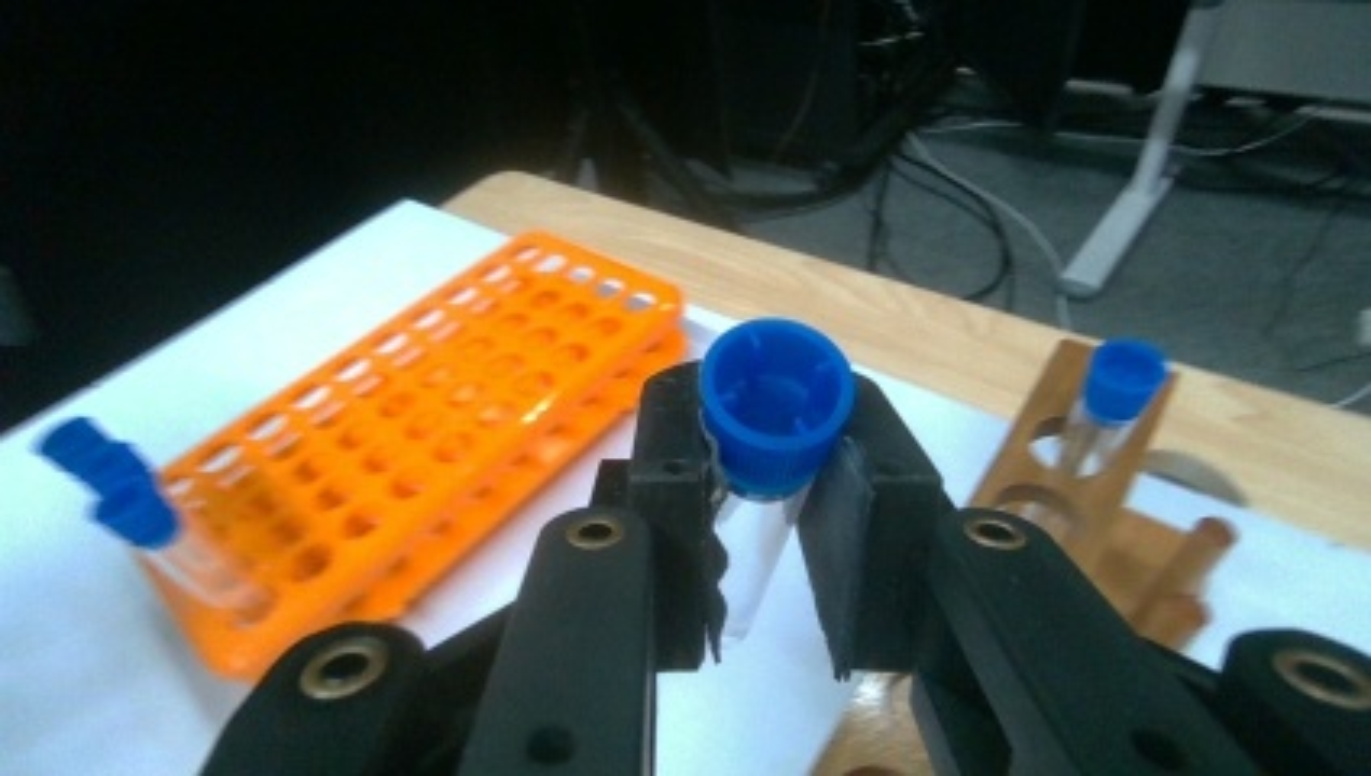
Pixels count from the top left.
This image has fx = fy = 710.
To photograph it on a seamless paper sweep, which of the blue cap at <1126, 376> or the orange rack at <344, 493> would need the longer sheet?
The orange rack.
If a claw at its widest opening fit the blue cap at <1126, 376> with no room to spare, could it pick up the orange rack at <344, 493>?
No.
